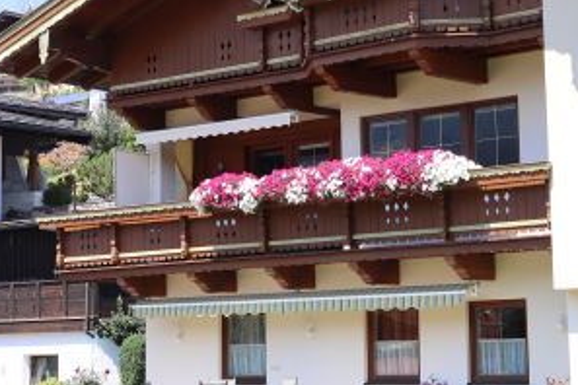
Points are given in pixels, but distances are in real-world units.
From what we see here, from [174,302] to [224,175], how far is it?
9.54 ft

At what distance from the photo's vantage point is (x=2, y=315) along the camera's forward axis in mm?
38496

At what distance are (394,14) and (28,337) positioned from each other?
17.0 meters

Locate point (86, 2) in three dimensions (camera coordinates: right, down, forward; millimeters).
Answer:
(-3505, -3284, 27611)

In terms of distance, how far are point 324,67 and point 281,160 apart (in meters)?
3.98

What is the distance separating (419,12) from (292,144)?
5.26 metres

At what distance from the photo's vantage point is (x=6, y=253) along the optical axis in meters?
41.0

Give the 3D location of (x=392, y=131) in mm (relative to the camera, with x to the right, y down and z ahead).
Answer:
(1689, -1003, 26169)

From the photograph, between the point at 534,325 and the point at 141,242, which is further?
the point at 141,242

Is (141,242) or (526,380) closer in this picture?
(526,380)

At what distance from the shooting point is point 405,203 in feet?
80.6

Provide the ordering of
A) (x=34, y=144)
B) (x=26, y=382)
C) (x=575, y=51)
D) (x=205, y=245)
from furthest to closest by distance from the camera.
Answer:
(x=34, y=144)
(x=26, y=382)
(x=205, y=245)
(x=575, y=51)

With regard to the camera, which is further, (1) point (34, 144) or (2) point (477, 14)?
(1) point (34, 144)

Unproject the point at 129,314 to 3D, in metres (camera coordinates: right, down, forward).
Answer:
(-3.61, 2.75, 36.45)

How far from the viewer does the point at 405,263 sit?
25478mm

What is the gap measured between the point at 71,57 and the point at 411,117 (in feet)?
21.9

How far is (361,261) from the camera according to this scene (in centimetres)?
2517

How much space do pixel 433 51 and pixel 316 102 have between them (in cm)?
366

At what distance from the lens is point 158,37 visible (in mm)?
28486

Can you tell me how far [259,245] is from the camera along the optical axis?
26.5 metres

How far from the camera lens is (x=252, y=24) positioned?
2659 cm

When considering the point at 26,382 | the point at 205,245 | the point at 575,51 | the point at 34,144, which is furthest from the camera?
the point at 34,144

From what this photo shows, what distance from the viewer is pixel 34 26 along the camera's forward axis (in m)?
28.3
